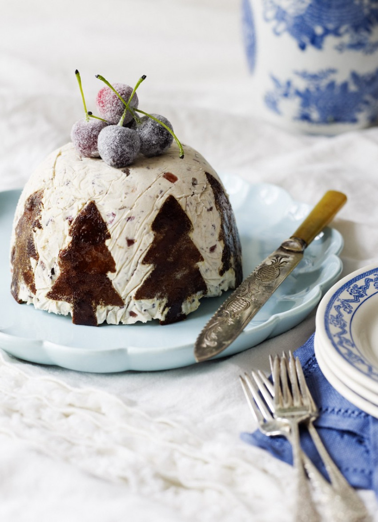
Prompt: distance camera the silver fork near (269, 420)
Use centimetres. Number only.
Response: 65.8

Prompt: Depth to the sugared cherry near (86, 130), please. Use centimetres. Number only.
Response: 77.6

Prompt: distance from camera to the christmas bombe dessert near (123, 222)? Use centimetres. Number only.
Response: 76.7

